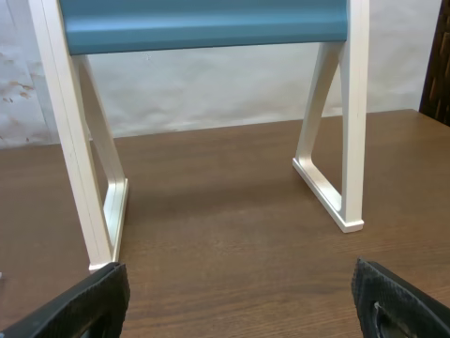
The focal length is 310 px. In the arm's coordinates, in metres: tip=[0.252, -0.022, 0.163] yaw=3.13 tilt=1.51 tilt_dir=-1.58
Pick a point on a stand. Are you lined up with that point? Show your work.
Stand: pixel (205, 23)
Where the gripper would land, going straight down: below the image
Offset right in the image ≈ -0.038 m
Offset up in the image ≈ 0.242 m
Image right, in the arm's axes = (cos(yaw), sin(yaw)) = (cos(3.13), sin(3.13)) = (-1.000, 0.012)
Image up, in the arm's axes = (-sin(yaw), cos(yaw)) = (-0.012, -1.000)
Move = offset right × image right + offset up × image up = -0.038 × (-1.000, 0.012) + 0.242 × (-0.012, -1.000) = (0.035, -0.242) m
New position = tip + move = (0.252, -0.022) + (0.035, -0.242) = (0.287, -0.264) m
Distance to move = √(0.035² + (-0.242)²) = 0.245 m
Lined up (within 0.02 m)? 0.245 ≥ 0.02, so no
